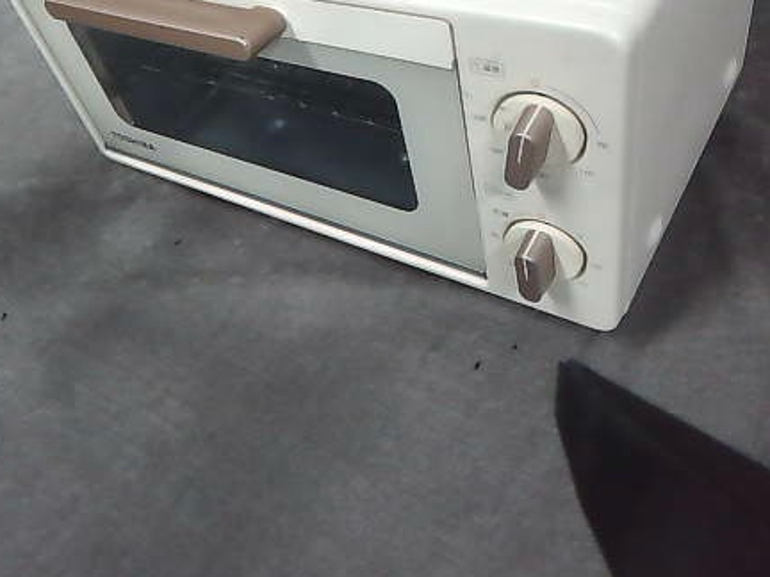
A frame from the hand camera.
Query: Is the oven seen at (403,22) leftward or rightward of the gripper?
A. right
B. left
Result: A
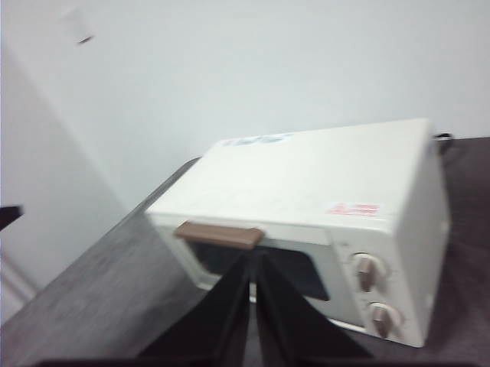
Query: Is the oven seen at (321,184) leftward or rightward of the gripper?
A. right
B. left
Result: A
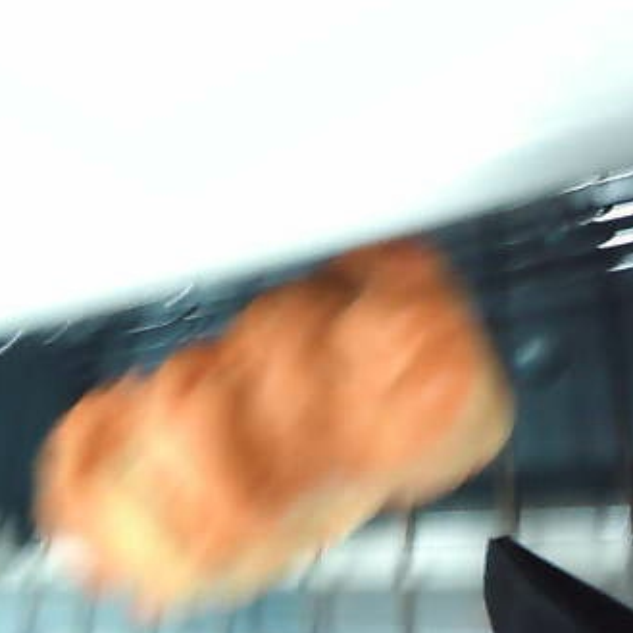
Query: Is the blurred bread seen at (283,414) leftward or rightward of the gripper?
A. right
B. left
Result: A
